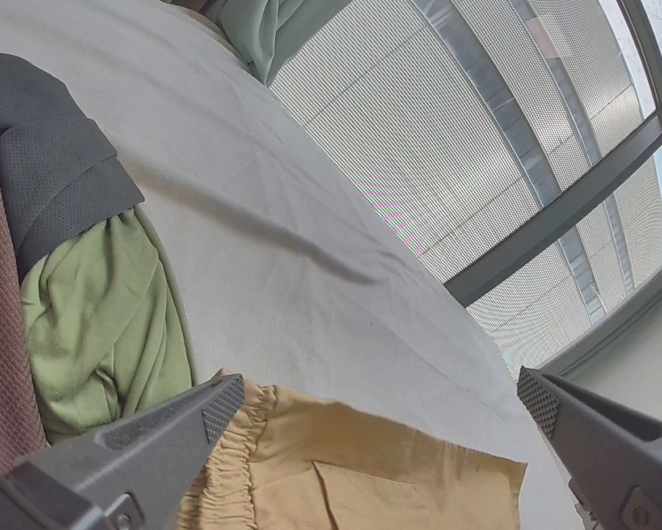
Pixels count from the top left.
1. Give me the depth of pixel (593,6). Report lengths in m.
0.659 m.
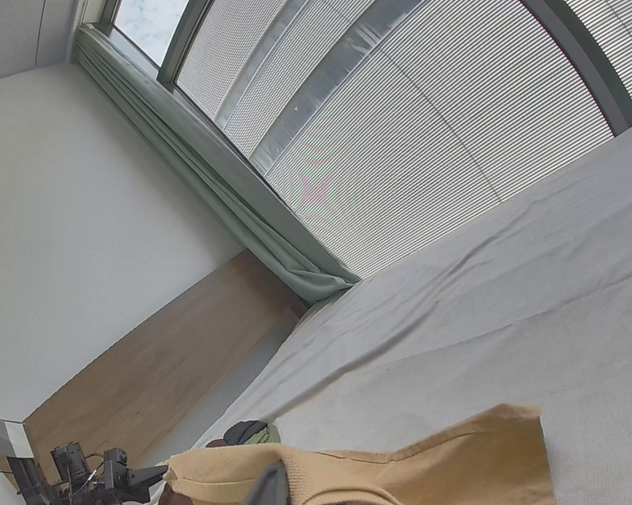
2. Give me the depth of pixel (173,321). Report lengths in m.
1.069 m.
